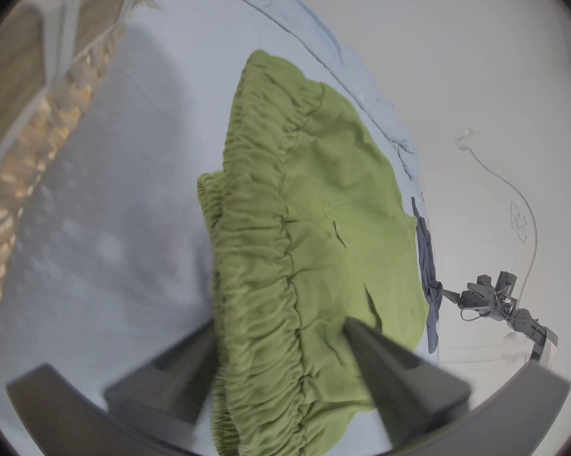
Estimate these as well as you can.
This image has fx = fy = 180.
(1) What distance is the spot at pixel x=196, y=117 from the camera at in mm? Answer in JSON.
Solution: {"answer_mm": 91}
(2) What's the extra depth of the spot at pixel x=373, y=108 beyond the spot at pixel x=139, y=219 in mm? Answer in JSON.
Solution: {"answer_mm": 386}
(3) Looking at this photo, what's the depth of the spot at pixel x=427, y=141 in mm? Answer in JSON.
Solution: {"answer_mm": 1023}
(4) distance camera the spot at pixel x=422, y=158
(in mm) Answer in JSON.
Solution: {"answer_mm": 1025}
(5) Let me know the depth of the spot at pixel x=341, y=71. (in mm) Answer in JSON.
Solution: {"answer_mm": 356}
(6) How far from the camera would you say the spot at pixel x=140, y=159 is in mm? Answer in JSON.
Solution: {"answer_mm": 67}
